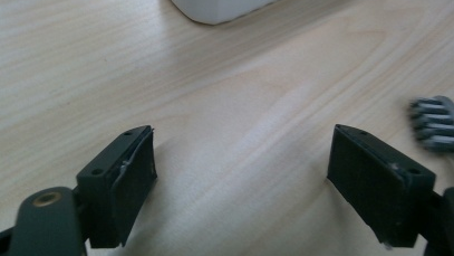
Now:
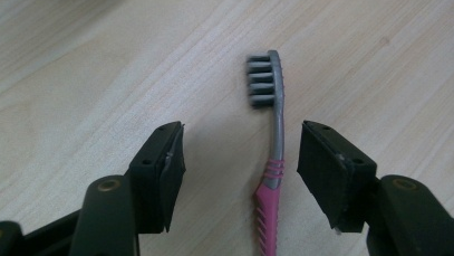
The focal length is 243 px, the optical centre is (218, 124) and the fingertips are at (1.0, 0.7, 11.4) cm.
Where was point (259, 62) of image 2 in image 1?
[430, 104]
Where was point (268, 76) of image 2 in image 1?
[446, 118]
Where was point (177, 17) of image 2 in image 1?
[330, 61]
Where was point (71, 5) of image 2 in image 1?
[235, 42]
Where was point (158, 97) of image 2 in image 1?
[318, 129]
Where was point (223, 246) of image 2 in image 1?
out of view
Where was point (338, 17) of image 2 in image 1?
out of view
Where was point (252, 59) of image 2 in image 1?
[421, 101]
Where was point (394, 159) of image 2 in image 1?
out of view
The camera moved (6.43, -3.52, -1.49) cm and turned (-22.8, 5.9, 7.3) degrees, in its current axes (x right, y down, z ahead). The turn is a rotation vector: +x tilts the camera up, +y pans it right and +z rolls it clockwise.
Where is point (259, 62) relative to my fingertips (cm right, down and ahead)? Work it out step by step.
In image 1: (430, 104)
Lens distortion: small
With the camera's turn undone = (430, 104) rotated by (22.8, -5.9, -7.3) degrees = (404, -24)
Parallax in x = 404 − 259 = 145 px
Pixels from centre = 404 − 218 = 186 px
Depth = (focal length × move right − pixels from centre × move ahead) / parallax = (243 × 6.43 − 186 × (-1.49)) / 145 = (1562.49 − (-277.14)) / 145 = 1839.63 / 145 = 12.7 cm
Right of the camera = (x − centre x) × depth / focal length = (259 − 218) × 12.7 / 243 = 2.1 cm
Down from the camera = (y − centre y) × depth / focal length = (62 − 124) × 12.7 / 243 = -3.2 cm
Offset = (right, down, depth) − fingertips = (2.1, -3.2, 12.7) − (1.0, 0.7, 11.4) = (1.1, -3.9, 1.3) cm
Would closing now pinch that exact spot? no
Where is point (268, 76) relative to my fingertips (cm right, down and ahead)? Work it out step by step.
In image 1: (446, 118)
Lens distortion: small
With the camera's turn undone = (446, 118) rotated by (22.8, -5.9, -7.3) degrees = (417, -9)
Parallax in x = 417 − 268 = 149 px
Pixels from centre = 417 − 218 = 199 px
Depth = (focal length × move right − pixels from centre × move ahead) / parallax = (243 × 6.43 − 199 × (-1.49)) / 149 = (1562.49 − (-296.51)) / 149 = 1859 / 149 = 12.5 cm
Right of the camera = (x − centre x) × depth / focal length = (268 − 218) × 12.5 / 243 = 2.6 cm
Down from the camera = (y − centre y) × depth / focal length = (76 − 124) × 12.5 / 243 = -2.5 cm
Offset = (right, down, depth) − fingertips = (2.6, -2.5, 12.5) − (1.0, 0.7, 11.4) = (1.6, -3.2, 1.1) cm
Would closing now pinch that exact spot? no
